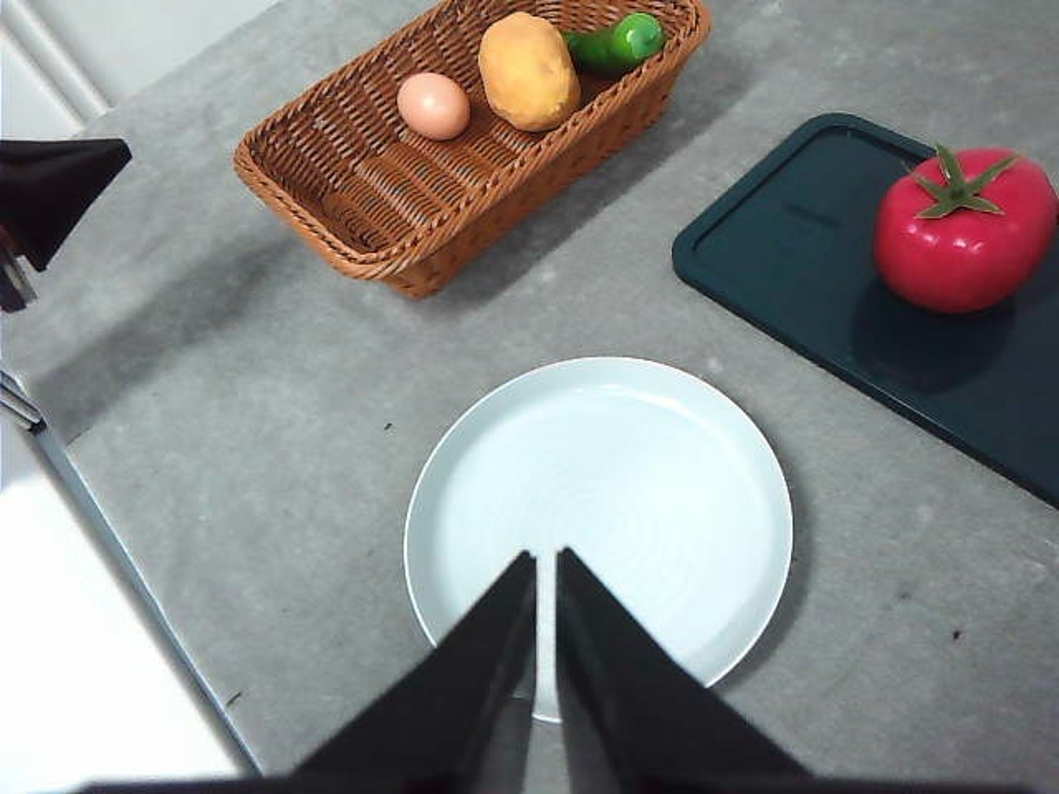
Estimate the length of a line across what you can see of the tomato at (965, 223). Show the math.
Real size ≈ 7.9 cm
Opposite edges: (963, 312), (968, 150)
Size in the image = sqrt((968 - 963)^2 + (312 - 150)^2) = 162 px
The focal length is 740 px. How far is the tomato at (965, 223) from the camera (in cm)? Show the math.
Distance from the camera = focal length * real size / size in the image = 740 * 7.9 / 162 = 36.1 cm
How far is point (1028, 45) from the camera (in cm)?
49.1
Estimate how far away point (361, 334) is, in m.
0.480
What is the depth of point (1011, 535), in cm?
33.2
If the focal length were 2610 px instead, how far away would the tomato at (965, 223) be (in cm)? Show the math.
Distance from the camera = focal length * real size / size in the image = 2610 * 7.9 / 162 = 127.3 cm
